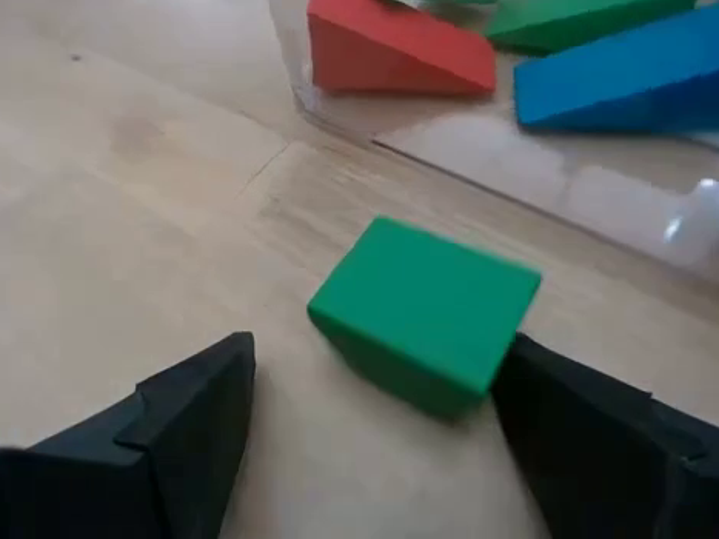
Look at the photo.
Input: Would a move to the left bring the gripper in line with the blue block seen at <675, 76>?
Output: no
Input: How far is the fingertip position from the green block seen at <421, 301>, in centimetres? A rough figure will do. Write numbers in words.
Output: two centimetres
Input: What does the arm have to do, in the gripper's frame, to bring its fingertips to the red block seen at <387, 48>, in centimetres? A rough figure will do. Write numbers in words.
Output: right zero centimetres, up six centimetres and forward six centimetres
